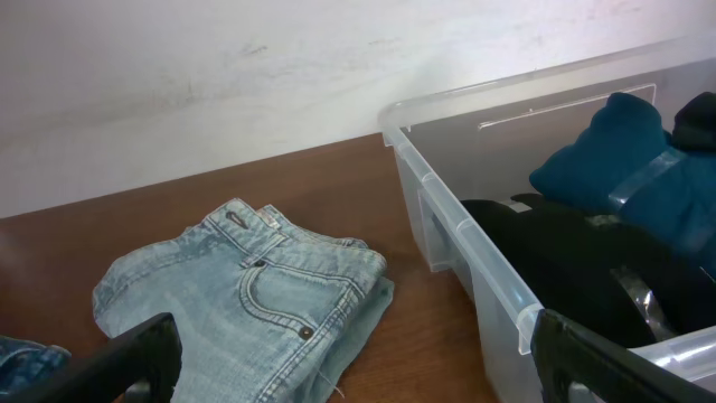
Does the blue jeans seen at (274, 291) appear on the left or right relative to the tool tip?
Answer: left
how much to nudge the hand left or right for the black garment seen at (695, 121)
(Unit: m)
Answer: right by 0.284 metres
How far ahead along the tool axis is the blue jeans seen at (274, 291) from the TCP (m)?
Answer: 0.166 metres
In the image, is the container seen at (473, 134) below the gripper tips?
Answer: no
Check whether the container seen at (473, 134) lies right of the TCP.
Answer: yes
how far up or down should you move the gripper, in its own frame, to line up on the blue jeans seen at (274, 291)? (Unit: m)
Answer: down by 0.126 metres
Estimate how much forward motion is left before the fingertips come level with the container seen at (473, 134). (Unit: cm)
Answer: 28.1 centimetres
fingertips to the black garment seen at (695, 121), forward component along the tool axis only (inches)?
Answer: 9.2 inches
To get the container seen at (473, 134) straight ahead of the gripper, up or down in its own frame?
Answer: down
